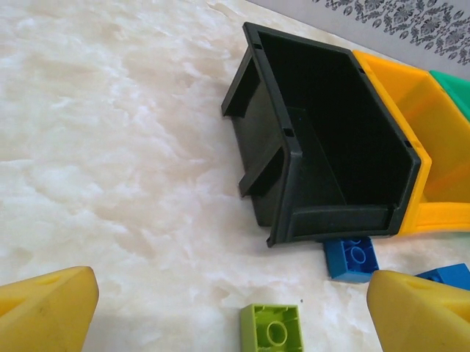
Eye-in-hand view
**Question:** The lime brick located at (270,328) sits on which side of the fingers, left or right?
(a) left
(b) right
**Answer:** b

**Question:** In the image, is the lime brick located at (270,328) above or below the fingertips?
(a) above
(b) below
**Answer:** b

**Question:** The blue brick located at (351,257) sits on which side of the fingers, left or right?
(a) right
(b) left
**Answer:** a

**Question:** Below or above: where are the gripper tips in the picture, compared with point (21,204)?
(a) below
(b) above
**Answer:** a

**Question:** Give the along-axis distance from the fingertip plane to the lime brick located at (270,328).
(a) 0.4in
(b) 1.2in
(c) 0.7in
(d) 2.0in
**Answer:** d

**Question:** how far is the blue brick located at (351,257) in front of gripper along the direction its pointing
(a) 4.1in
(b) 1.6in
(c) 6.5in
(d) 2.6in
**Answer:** a

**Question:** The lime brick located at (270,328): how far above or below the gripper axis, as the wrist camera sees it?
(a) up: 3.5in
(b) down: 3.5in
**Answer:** b

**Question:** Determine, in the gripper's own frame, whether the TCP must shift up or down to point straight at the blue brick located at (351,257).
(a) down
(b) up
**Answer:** a

